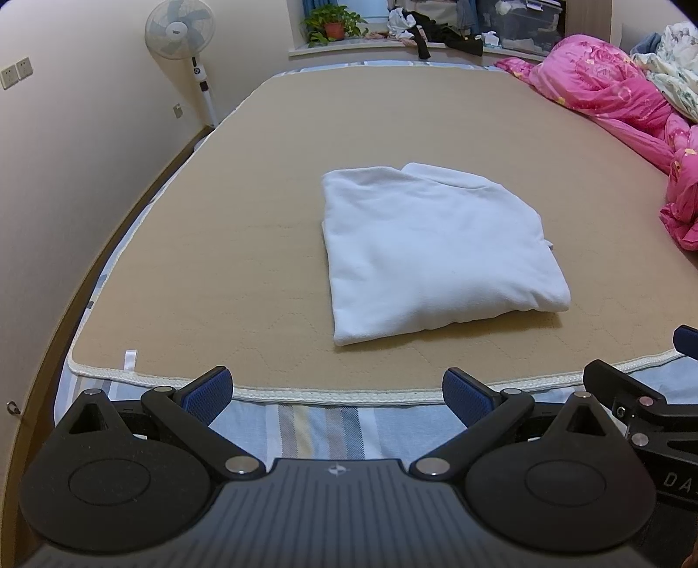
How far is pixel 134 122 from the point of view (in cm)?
132.0

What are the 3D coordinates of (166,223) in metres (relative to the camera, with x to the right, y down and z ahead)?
(-0.319, -0.129, 0.535)

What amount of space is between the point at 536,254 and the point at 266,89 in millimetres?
1212

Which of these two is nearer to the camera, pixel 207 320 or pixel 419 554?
pixel 419 554

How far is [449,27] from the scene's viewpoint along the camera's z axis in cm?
144.7

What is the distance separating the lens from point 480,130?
67.2cm

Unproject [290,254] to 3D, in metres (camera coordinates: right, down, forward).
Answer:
(-0.067, -0.052, 0.436)

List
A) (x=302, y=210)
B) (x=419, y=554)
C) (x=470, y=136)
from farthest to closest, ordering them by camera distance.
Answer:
(x=470, y=136)
(x=302, y=210)
(x=419, y=554)

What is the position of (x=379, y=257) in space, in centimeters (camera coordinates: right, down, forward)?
(4.5, -4.2, 37.3)

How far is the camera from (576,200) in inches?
18.72

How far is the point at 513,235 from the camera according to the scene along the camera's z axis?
354 mm

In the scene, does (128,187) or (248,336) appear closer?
(248,336)

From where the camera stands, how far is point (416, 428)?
27.4cm

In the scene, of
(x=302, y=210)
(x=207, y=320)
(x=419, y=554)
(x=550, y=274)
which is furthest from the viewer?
(x=302, y=210)

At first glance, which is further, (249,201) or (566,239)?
(249,201)

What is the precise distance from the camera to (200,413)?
0.106 meters

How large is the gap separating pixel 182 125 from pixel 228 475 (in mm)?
2195

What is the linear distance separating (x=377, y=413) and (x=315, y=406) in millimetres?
59

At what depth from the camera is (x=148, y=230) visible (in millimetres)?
532

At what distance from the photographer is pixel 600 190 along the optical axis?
0.498m

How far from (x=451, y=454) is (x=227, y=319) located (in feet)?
1.147

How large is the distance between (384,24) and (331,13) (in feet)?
1.203

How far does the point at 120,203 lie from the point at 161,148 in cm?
45.4
